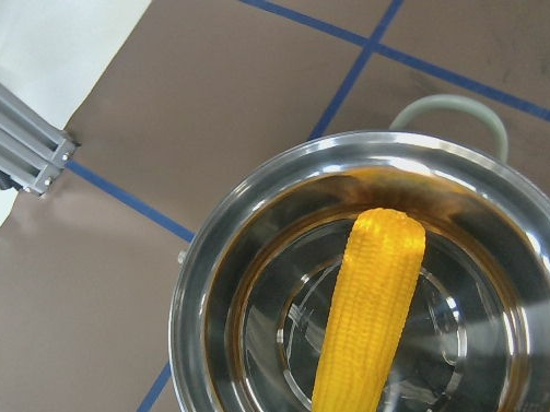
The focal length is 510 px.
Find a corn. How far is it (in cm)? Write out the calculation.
Pixel: (377, 275)
Edge pixels: (325, 333), (394, 353)
Size in pixels = sqrt((394 - 325)**2 + (353 - 333)**2) = 72 px
True size ~ 4.5 cm
Distance from the camera = focal length * true size / size in pixels = 510 * 4.5 / 72 = 31.9 cm
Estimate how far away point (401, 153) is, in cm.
30.7
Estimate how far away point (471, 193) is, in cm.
30.1
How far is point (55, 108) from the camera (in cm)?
56.0
